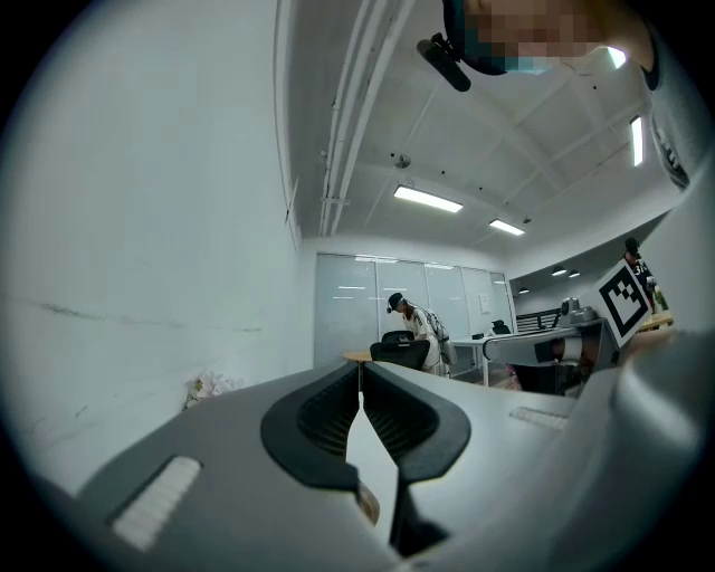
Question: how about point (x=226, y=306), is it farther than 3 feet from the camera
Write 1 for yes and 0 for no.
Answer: 0

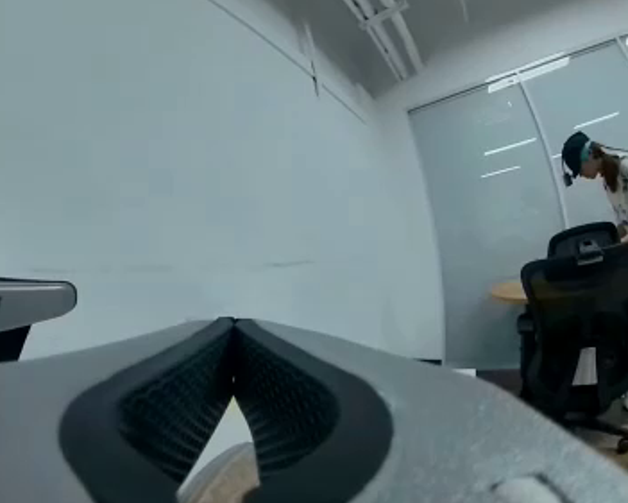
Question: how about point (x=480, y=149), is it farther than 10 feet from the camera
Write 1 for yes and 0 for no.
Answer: 0

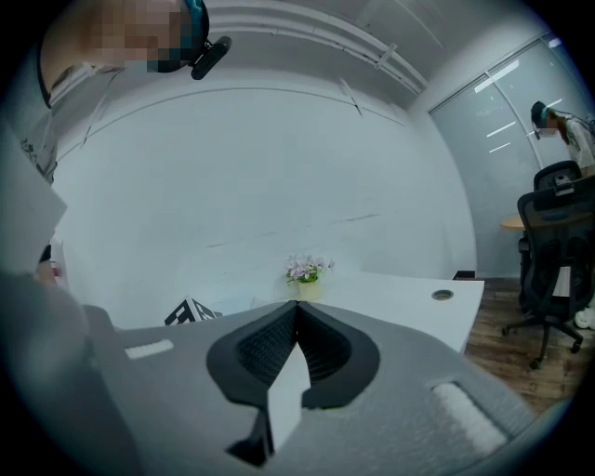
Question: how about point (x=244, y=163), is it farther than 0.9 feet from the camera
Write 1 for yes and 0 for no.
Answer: 1

